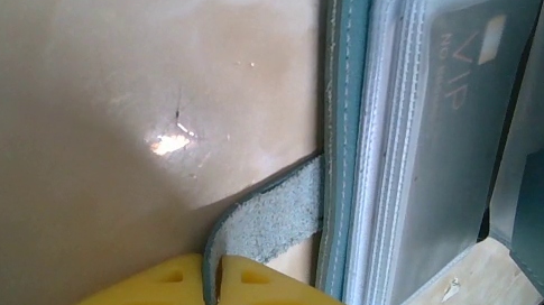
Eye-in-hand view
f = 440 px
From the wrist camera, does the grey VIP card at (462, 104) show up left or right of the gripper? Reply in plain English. Right, that's it.
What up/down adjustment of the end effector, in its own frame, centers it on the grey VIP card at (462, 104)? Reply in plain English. Move the gripper 3.1 cm up.
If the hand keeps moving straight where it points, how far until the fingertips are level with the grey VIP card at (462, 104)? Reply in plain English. 2.2 cm from the fingertips.
